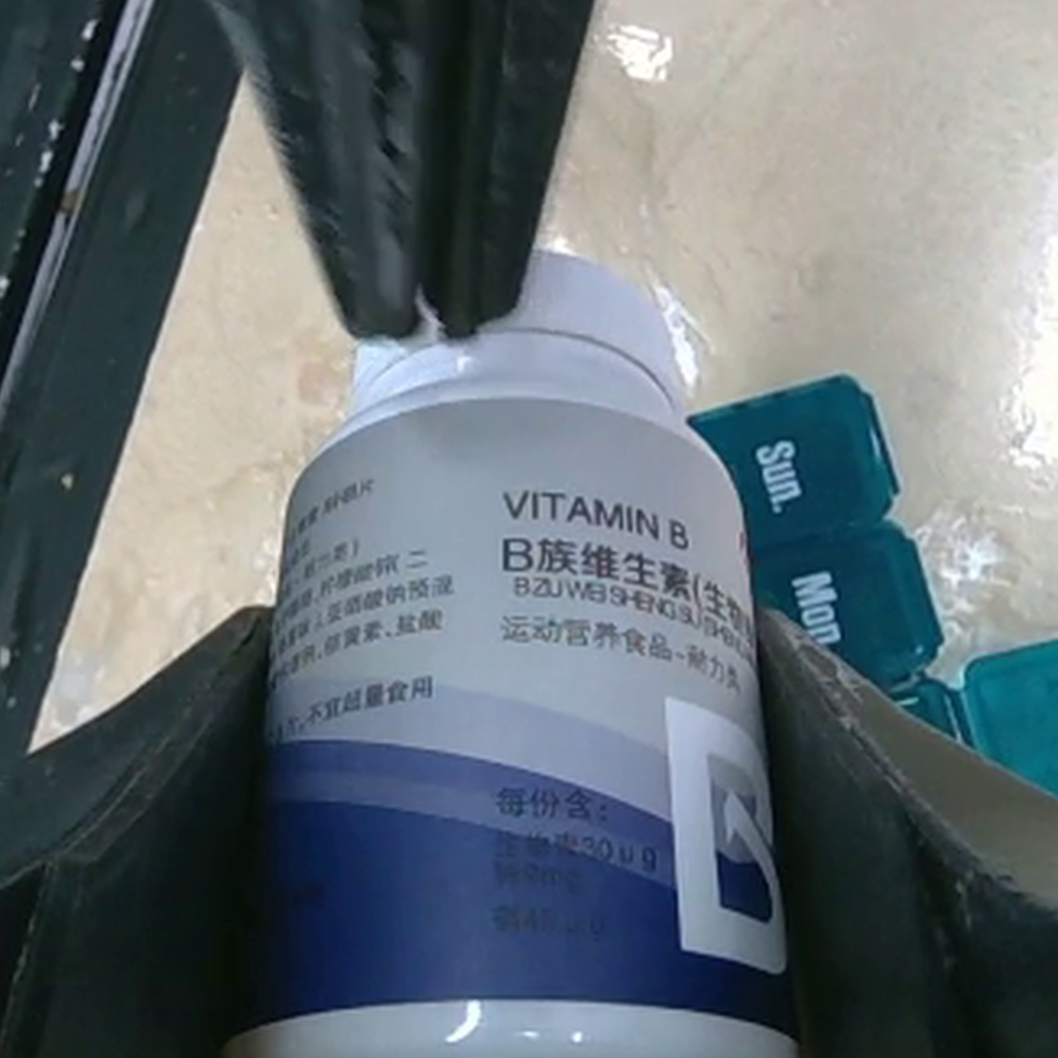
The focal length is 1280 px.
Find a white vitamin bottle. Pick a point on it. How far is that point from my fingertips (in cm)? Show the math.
Where the fingertips would meet: at (516, 637), depth ≈ 14.9 cm
White vitamin bottle: at (520, 790), depth ≈ 10.0 cm
Ahead = object depth - fingertip depth = 10.0 - 14.9 = -4.9 cm
Right of the fingertips ≈ 0.1 cm
Down from the fingertips ≈ 0.6 cm
Total distance = sqrt(ahead^2 + right^2 + down^2) = sqrt((-4.9)^2 + 0.1^2 + 0.6^2) = 4.9 cm
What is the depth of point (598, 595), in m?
0.111
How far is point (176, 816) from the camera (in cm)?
9.6
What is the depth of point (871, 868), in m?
0.095
